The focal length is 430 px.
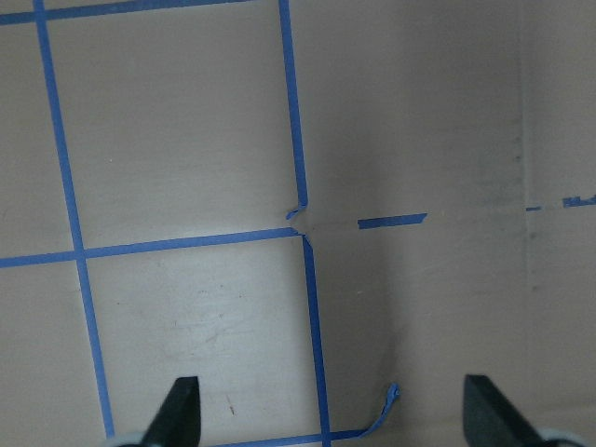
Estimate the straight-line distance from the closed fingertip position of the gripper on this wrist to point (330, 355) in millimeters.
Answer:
335

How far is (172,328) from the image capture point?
1.552 ft

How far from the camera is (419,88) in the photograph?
1.473 ft

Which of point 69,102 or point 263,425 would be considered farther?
point 263,425

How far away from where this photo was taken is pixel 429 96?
0.450 m

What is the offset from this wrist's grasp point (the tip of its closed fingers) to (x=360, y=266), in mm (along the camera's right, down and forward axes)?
(52, -11, 310)

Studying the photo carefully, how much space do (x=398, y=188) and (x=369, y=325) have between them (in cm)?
15.5

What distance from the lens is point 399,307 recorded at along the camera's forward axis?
1.569 feet

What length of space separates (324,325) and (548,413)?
11.23 inches

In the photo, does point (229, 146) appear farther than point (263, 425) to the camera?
No

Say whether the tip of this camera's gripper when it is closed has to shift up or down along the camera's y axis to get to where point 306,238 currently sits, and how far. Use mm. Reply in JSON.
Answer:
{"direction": "up", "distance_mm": 41}

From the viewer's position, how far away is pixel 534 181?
1.527 feet

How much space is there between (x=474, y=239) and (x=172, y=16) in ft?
1.287

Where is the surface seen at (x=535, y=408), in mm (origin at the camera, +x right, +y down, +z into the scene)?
(271, 216, 499)

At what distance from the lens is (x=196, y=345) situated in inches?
18.75

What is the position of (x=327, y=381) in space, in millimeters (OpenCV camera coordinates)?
(29, 179, 487)

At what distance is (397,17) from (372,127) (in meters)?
0.113

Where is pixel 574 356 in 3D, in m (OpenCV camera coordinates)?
(0.313, 0.153, 0.493)

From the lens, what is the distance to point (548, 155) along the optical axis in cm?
46.2

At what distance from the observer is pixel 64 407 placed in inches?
18.94

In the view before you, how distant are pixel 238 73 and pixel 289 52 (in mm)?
55

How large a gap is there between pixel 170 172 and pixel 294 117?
0.142 metres

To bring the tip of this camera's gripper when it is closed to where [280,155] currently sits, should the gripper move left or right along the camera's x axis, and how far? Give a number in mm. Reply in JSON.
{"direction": "left", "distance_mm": 34}

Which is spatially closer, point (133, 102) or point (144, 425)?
point (133, 102)

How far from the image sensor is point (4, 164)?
444mm
